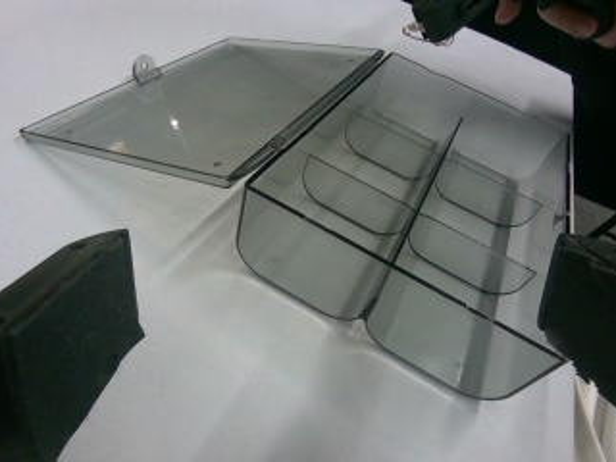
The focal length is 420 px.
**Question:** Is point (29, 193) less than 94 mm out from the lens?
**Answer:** no

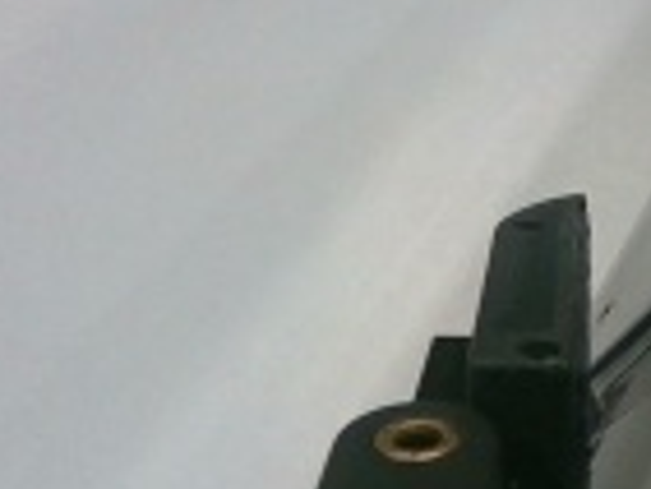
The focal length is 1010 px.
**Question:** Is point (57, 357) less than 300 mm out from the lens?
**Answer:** yes

